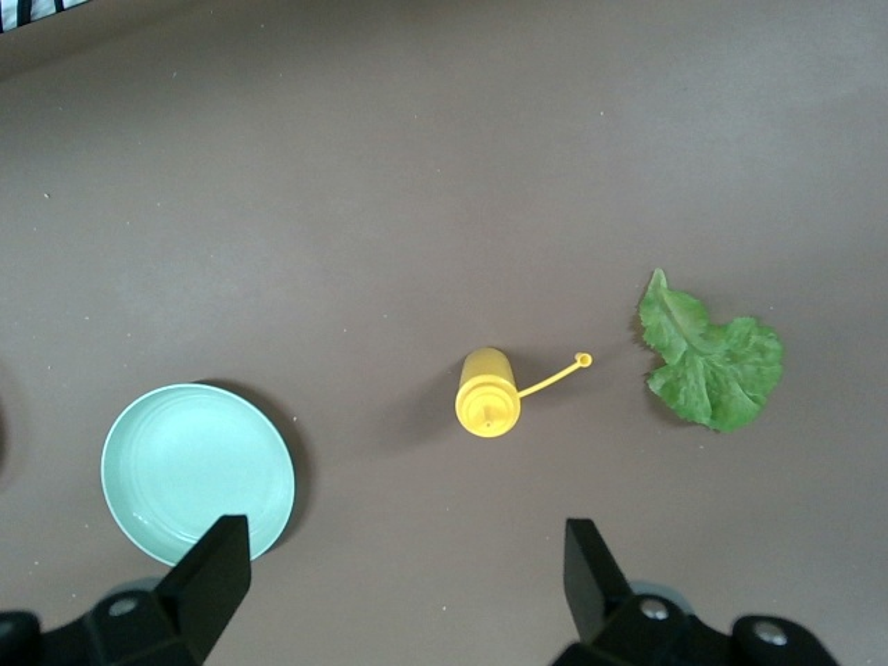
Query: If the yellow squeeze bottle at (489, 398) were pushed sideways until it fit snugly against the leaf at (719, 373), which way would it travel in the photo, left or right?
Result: right
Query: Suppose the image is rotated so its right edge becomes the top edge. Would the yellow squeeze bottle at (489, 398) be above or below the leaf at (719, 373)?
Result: below
